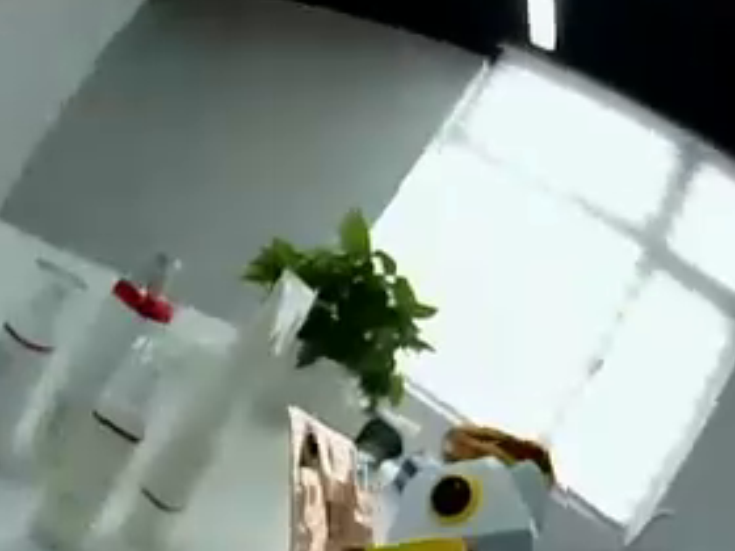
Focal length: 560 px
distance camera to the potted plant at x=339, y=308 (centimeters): 96
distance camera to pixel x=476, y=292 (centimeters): 237
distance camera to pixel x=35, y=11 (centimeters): 209
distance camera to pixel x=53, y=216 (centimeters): 302
